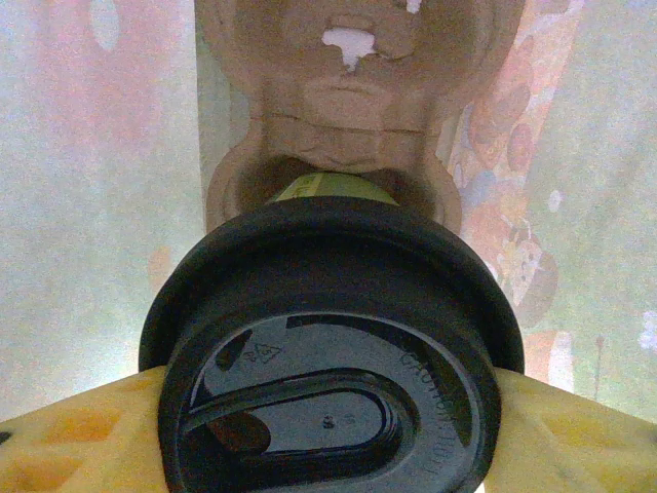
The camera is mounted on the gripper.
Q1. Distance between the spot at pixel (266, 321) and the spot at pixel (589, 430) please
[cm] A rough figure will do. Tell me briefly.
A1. Somewhere around 6cm.

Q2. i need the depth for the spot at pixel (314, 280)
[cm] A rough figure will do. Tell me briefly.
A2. About 7cm from the camera.

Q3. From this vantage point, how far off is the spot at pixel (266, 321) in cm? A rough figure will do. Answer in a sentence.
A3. Its depth is about 7cm.

